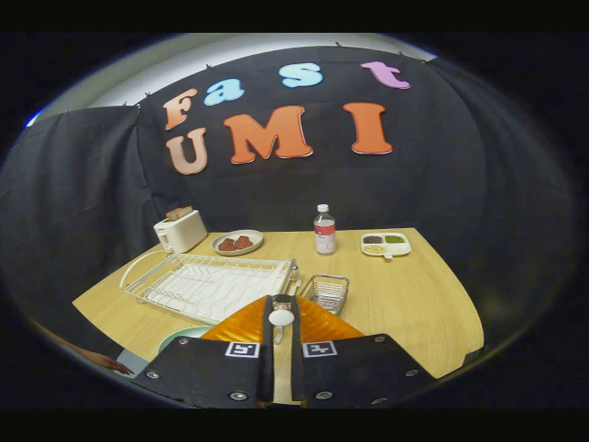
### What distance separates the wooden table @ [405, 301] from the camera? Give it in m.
0.329 m

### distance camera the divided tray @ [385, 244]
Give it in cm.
53.9 cm

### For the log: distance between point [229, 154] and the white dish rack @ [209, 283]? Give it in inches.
23.3 in

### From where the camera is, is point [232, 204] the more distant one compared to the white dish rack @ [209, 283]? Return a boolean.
True

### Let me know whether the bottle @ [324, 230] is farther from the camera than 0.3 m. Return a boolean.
True

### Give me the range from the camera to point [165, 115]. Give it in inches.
26.3 in

